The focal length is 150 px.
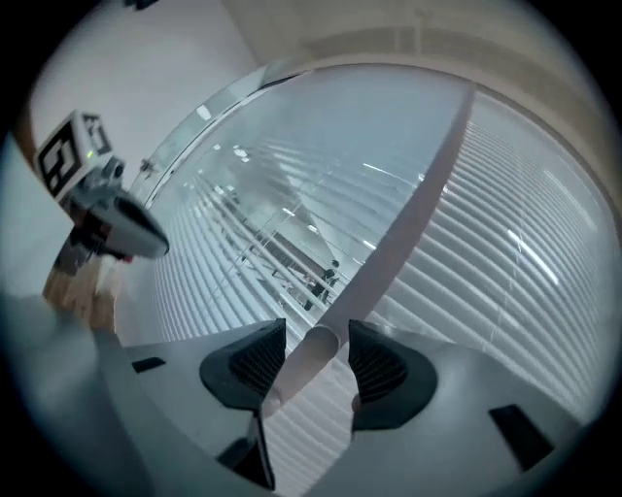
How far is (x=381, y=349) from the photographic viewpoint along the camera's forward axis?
2.44 inches

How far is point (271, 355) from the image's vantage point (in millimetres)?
78

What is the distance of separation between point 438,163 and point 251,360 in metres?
0.266

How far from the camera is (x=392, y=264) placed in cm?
11.9

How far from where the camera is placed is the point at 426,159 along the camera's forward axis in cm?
16.5

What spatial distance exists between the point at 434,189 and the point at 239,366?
222 mm

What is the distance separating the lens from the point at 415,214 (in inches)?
5.03

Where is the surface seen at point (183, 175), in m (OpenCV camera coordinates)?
(-0.571, -0.316, 0.487)

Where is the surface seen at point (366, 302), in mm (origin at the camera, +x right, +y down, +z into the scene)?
(45, 46, 113)

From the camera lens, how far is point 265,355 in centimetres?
7.3

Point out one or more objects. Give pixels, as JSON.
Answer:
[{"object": "white round knob", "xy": [316, 343]}]

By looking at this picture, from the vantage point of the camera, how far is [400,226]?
128 millimetres

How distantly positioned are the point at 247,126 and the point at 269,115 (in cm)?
9.6

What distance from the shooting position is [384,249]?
0.125 metres
